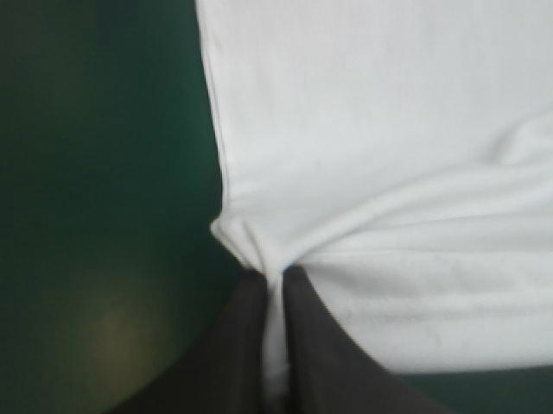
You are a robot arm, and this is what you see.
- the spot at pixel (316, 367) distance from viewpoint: 0.071 m
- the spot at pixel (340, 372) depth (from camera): 0.070 m
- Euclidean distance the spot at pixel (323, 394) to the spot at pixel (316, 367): 0.008 m
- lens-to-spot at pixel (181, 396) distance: 0.062 m
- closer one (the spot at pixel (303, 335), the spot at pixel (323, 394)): the spot at pixel (323, 394)
